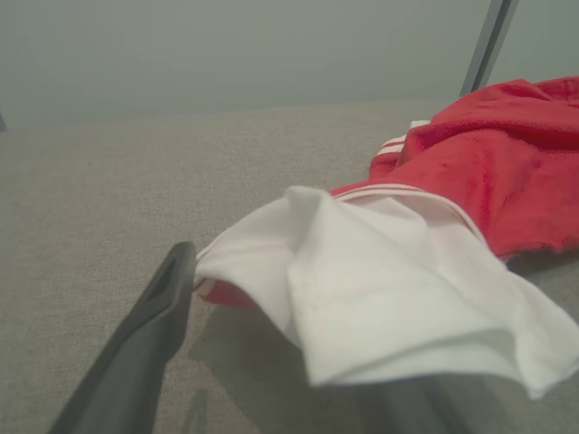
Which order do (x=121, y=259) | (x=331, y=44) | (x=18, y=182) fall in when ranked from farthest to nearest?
(x=331, y=44) → (x=18, y=182) → (x=121, y=259)

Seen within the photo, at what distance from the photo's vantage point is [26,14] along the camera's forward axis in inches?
21.00

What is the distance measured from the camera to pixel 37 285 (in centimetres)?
18.1

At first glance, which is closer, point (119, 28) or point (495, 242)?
point (495, 242)

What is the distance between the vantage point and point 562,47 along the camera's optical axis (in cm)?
81.1

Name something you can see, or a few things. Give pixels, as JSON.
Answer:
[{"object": "white cloth", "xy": [395, 309]}]

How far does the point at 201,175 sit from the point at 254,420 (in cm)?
18.4

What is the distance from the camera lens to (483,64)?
79.5 centimetres

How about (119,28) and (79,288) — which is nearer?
(79,288)

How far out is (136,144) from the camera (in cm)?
31.7

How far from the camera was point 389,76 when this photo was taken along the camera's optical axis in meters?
0.757

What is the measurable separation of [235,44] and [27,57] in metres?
0.369

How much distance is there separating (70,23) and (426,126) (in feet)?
2.040

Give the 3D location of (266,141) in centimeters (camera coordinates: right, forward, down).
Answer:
(-2.1, 32.6, -7.1)

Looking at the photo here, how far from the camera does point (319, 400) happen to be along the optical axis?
149mm

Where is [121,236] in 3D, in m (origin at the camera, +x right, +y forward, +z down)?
(-0.107, 0.213, 0.012)

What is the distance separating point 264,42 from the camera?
0.656m

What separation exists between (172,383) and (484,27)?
879 millimetres
